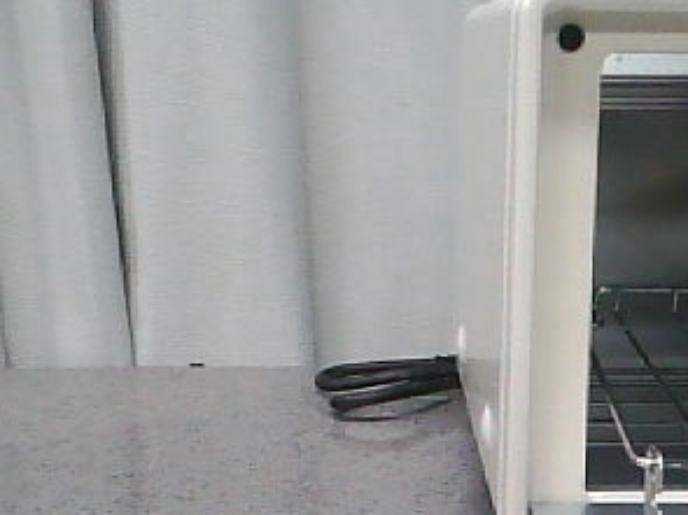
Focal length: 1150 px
How much distance separates the camera from the point at [120, 411]? Answer in cm. No need to be exact. Don't use digits.
=> sixty centimetres
Work out how far the point at [92, 220] is from the camera's viewpoint. Answer in cm. No need to be exact. Don't use digits.
=> sixty-six centimetres
Which is nearer to the camera, would you say: the point at [211, 273] or the point at [537, 217]?
=> the point at [537, 217]
From where the camera is, is the point at [152, 502] the more distant one compared to the point at [420, 59]? True or false?
=> false
Estimate depth: the point at [299, 129]. Answer in cm. No need to be exact. Don't use digits.
=> sixty-seven centimetres
